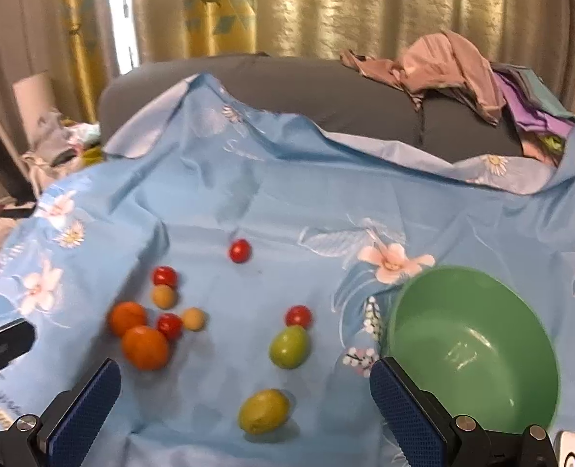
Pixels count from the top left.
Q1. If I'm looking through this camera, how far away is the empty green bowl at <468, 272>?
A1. Maybe 284mm.

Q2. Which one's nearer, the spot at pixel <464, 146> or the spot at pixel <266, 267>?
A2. The spot at pixel <266, 267> is nearer.

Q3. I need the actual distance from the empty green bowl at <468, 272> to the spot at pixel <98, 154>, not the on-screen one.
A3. 844mm or so.

